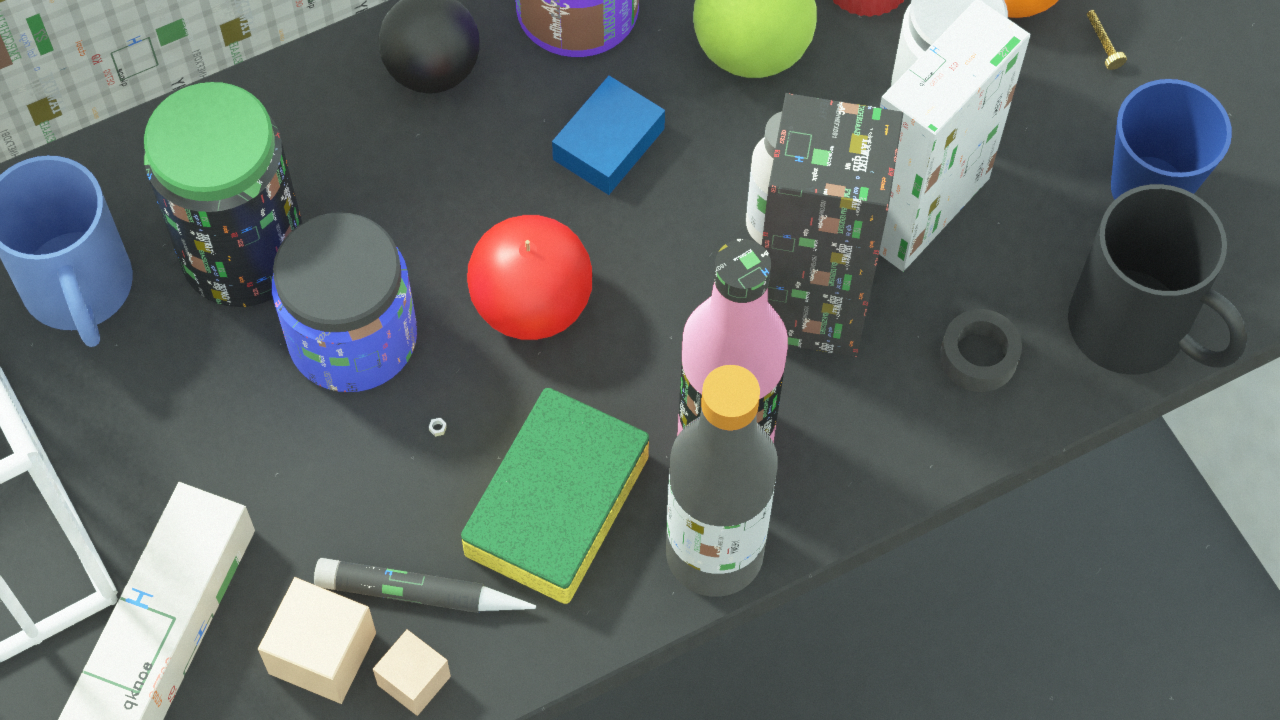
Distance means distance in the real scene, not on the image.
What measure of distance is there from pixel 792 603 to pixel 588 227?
2.869ft

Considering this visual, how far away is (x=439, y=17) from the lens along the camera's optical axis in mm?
1498

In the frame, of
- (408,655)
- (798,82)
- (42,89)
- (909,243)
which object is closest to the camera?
(408,655)

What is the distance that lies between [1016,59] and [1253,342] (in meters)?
0.25

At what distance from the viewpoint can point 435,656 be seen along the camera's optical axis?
4.420 ft

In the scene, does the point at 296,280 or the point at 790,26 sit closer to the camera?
the point at 296,280

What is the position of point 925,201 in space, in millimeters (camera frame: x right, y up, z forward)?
(176, 98, 1422)

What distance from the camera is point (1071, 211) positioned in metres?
1.51

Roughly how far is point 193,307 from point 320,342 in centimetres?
13.4

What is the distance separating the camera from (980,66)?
136.0 cm

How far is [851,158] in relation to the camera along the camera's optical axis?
130.4cm

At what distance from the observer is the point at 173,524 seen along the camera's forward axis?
1.37 meters

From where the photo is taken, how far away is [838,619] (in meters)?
2.29

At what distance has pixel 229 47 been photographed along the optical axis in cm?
192.5

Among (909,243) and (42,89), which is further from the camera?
(42,89)

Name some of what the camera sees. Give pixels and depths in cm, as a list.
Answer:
- bottle (721, 488): 126.0 cm
- marker (412, 587): 138.0 cm

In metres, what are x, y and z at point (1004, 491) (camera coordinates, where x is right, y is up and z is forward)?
(0.229, -0.083, 1.453)

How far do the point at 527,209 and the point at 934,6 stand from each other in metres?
0.29
